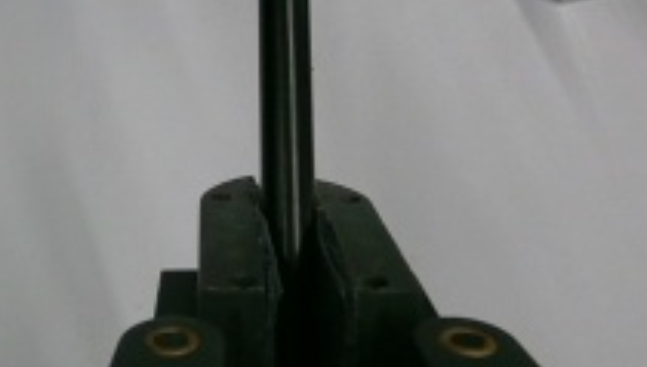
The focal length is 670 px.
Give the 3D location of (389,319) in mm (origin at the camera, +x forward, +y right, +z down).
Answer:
(69, 6, 14)

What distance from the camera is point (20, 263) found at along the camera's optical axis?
16.5cm

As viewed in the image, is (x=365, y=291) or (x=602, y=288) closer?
(x=365, y=291)

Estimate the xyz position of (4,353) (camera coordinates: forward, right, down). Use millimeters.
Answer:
(156, -79, 42)

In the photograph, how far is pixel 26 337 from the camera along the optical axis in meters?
0.160

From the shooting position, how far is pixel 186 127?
19.8 centimetres

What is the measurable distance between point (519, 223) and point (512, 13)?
86 millimetres

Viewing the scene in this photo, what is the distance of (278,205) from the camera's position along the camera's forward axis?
3.24 inches

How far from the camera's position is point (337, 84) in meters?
0.226

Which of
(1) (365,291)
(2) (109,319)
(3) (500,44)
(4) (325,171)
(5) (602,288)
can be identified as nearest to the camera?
(1) (365,291)

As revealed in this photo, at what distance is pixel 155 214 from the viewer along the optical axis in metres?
0.185

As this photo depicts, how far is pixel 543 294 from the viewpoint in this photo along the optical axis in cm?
23.1

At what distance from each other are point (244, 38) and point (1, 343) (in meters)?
0.119

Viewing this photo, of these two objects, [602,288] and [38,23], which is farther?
[602,288]

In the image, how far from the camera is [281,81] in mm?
84

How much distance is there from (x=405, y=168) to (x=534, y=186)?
0.050 metres

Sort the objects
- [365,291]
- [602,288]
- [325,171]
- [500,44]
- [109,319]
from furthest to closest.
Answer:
[500,44], [602,288], [325,171], [109,319], [365,291]

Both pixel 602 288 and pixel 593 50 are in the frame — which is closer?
pixel 602 288

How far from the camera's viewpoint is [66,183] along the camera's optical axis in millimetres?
177

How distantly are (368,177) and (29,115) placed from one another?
0.345 feet

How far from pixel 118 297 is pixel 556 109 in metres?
0.175

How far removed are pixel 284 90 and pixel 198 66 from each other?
5.14 inches

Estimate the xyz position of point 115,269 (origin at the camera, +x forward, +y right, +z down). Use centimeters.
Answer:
(17.5, -5.6, 2.3)
